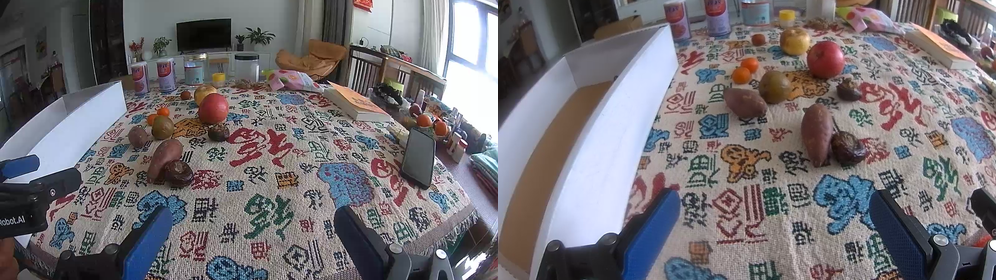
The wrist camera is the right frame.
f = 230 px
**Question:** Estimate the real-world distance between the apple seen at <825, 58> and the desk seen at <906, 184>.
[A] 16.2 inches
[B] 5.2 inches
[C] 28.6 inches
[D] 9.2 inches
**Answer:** D

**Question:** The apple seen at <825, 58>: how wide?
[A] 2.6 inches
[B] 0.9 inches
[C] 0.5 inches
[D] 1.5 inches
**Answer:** A

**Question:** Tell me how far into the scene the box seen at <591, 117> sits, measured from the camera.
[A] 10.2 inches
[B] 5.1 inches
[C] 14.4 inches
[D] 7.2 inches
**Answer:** D

